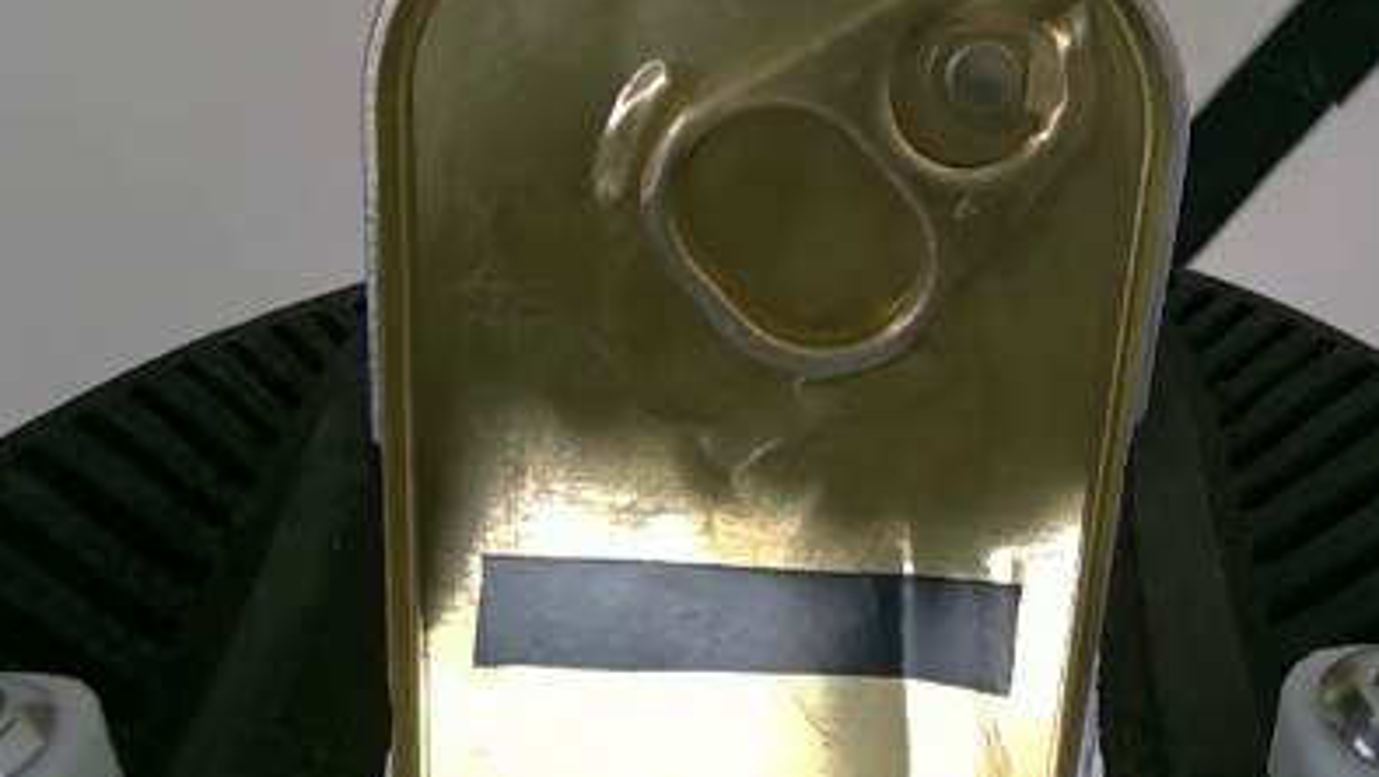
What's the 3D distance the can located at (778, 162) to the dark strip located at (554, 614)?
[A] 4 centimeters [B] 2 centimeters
A
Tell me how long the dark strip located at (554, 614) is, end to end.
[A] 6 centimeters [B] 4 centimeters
B
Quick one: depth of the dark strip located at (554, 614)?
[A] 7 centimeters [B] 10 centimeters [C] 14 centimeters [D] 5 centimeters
B
